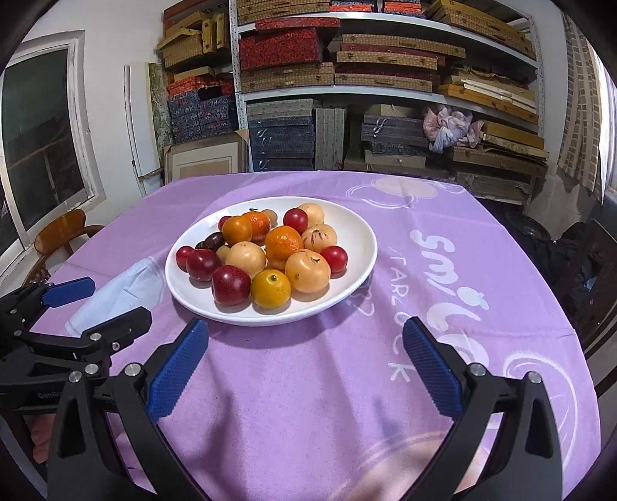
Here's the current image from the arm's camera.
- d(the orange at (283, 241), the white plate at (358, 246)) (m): 0.095
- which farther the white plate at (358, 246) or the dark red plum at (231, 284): white plate
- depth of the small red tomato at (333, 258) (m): 0.250
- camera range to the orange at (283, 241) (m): 0.254
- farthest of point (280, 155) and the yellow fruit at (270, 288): point (280, 155)
